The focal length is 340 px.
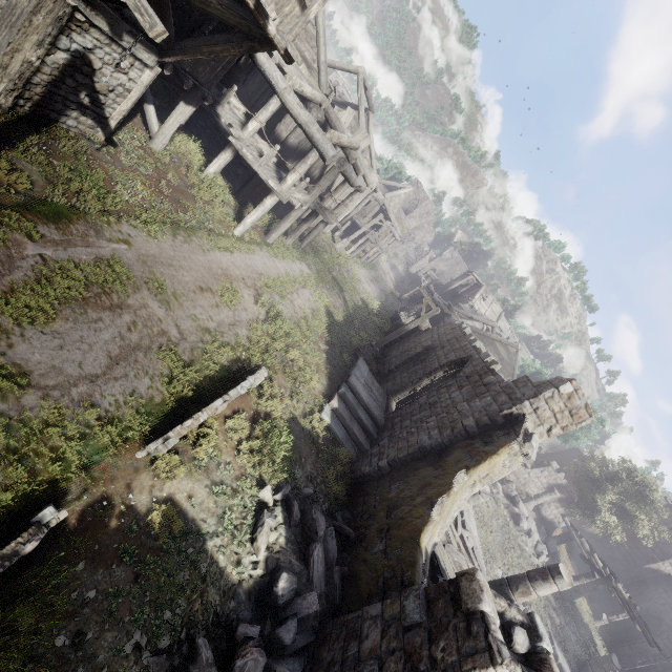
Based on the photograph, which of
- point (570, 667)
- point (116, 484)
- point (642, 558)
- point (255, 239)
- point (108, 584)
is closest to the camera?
point (108, 584)

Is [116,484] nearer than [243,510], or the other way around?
[116,484]

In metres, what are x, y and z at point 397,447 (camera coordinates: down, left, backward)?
(3.53, -1.94, -10.61)

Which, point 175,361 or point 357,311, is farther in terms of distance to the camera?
point 357,311

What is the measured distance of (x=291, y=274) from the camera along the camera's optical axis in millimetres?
15219

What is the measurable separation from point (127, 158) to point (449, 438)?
497 inches

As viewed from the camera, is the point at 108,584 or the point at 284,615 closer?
the point at 108,584

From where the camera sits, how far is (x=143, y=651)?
4676 mm

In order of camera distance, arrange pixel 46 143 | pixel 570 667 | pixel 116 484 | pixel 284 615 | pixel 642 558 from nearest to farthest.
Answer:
pixel 116 484 < pixel 284 615 < pixel 46 143 < pixel 570 667 < pixel 642 558

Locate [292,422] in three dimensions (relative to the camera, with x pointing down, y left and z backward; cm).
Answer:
(257, 129, -995)

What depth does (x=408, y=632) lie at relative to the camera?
209 inches

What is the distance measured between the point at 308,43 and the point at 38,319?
14731 mm

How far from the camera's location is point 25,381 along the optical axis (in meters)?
4.94

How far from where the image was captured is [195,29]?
28.2 feet

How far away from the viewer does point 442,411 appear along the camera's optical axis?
38.1 feet

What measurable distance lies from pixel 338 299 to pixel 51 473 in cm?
1631

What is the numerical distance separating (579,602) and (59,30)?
3717 cm

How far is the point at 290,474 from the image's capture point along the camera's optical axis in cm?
819

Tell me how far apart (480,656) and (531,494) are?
2533cm

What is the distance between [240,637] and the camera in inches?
217

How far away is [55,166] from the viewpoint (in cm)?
772

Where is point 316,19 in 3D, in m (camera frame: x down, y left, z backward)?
(-12.62, 0.77, -13.39)

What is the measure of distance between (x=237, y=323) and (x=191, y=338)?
1983 millimetres
